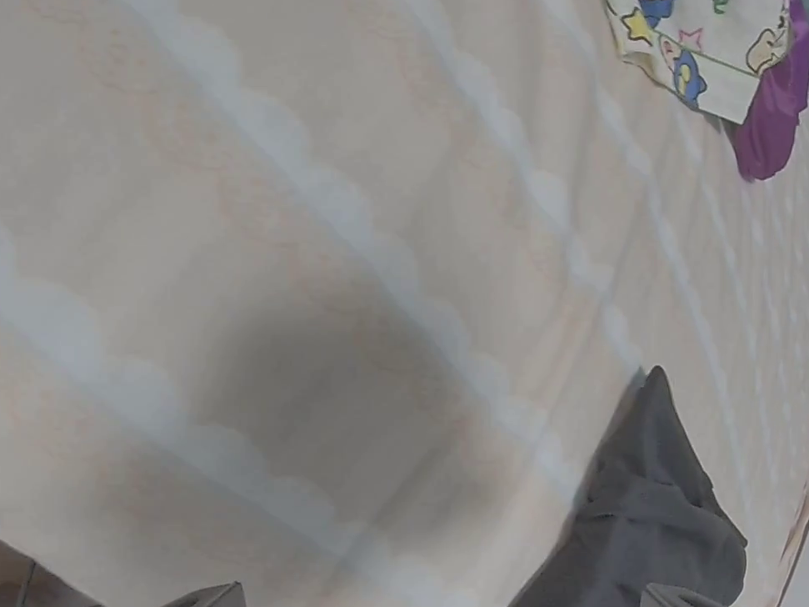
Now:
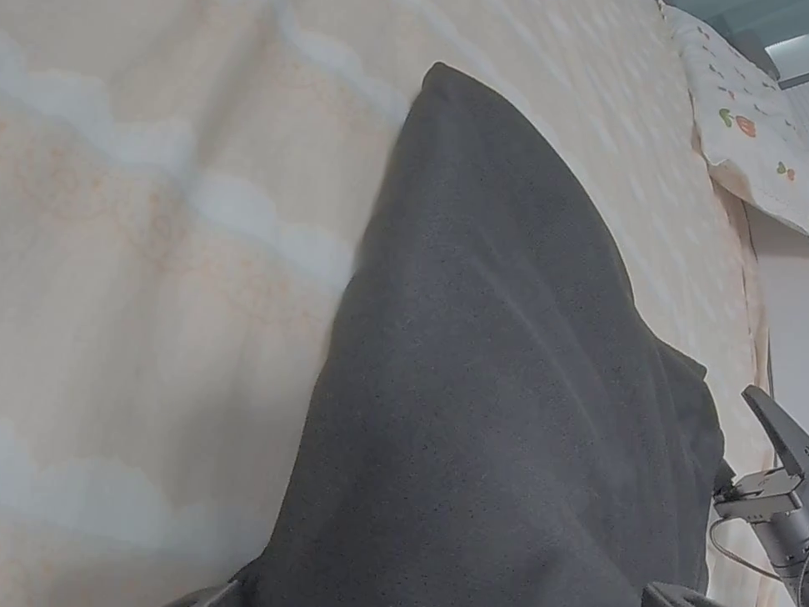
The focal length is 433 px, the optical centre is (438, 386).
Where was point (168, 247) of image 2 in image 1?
[513, 479]
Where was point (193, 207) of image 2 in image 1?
[529, 454]
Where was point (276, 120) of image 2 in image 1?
[577, 390]
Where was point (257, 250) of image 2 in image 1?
[546, 478]
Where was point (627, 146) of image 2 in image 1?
[766, 343]
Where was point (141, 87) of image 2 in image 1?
[522, 369]
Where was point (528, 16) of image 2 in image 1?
[738, 232]
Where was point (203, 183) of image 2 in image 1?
[536, 439]
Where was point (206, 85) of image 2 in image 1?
[552, 367]
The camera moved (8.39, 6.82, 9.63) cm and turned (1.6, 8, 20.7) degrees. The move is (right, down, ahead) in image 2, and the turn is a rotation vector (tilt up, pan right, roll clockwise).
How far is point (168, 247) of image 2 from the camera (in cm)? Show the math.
In image 1: (513, 479)
Lens distortion: too large to triangulate
Depth ≈ 8.9 cm
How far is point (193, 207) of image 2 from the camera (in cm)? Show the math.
In image 1: (529, 454)
Lens distortion: too large to triangulate
Depth ≈ 9.4 cm
